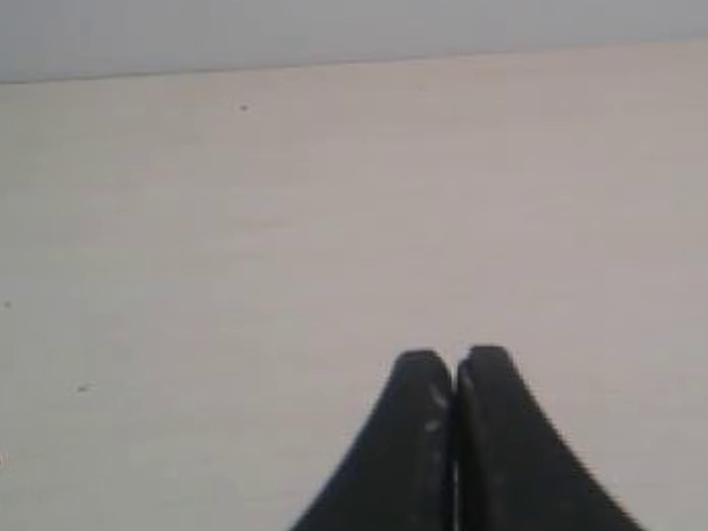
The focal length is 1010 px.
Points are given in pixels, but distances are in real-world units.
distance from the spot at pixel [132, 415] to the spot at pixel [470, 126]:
264 mm
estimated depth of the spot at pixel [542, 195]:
519 mm
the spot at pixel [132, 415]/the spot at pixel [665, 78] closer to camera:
the spot at pixel [132, 415]
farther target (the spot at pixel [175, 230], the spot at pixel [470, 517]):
the spot at pixel [175, 230]
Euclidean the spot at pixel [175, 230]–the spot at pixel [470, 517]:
451 mm
